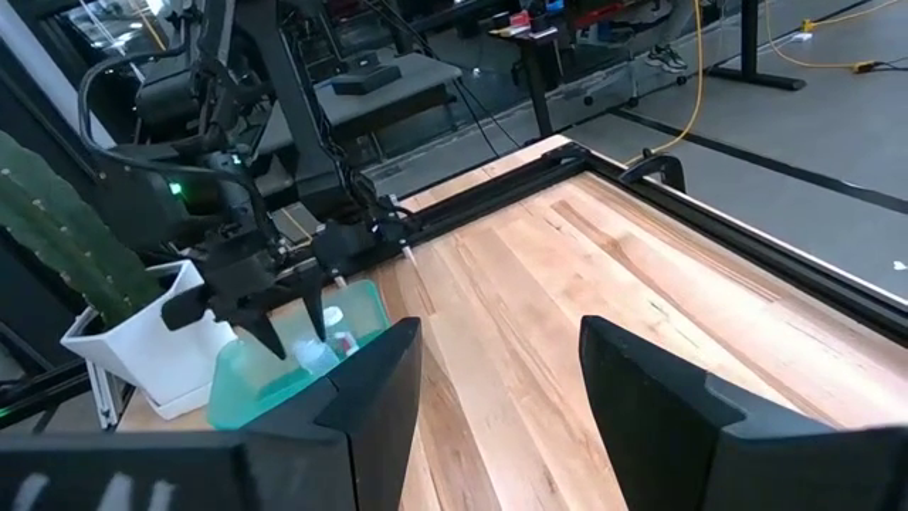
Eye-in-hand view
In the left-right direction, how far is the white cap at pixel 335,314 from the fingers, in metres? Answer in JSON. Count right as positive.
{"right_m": -0.149}
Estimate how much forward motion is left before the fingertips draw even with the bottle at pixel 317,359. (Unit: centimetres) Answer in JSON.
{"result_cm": 30.3}
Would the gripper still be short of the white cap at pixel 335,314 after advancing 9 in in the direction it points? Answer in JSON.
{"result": true}
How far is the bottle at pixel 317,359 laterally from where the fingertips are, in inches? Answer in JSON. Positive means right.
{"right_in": -6.3}
